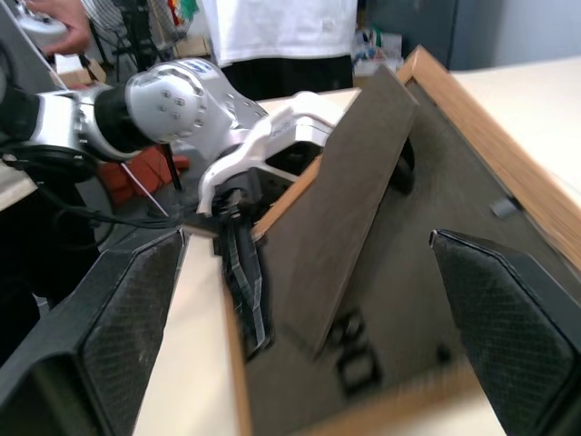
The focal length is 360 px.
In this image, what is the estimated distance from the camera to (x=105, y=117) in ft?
0.955

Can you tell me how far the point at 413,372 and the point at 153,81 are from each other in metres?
0.261

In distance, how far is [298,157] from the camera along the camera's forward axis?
22.1 cm

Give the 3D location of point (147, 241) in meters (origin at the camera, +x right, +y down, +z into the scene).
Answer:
(-0.032, 0.005, 0.082)

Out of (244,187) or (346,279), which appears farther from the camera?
(244,187)

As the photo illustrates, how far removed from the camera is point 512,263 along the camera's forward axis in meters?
0.070

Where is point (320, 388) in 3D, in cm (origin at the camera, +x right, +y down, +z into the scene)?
(1.4, 6.7, 14.0)

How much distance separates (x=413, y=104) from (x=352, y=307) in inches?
3.13

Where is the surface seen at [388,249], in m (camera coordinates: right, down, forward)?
(0.039, 0.012, 0.136)

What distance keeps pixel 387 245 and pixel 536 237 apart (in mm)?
49

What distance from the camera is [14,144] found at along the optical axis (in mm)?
280

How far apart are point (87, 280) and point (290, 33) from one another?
91.8cm

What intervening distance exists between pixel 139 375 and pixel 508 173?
11.8 centimetres

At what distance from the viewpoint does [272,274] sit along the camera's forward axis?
0.184 meters

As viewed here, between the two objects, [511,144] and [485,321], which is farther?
[511,144]

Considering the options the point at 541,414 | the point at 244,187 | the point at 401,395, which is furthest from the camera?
the point at 244,187

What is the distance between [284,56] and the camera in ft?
2.880

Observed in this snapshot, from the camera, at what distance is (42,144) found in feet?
0.933

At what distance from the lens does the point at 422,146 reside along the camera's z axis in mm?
139

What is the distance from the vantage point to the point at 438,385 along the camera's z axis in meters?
0.103

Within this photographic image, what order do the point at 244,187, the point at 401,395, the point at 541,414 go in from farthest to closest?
the point at 244,187
the point at 401,395
the point at 541,414

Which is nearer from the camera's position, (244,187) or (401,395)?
(401,395)

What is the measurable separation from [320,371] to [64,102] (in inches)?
11.91
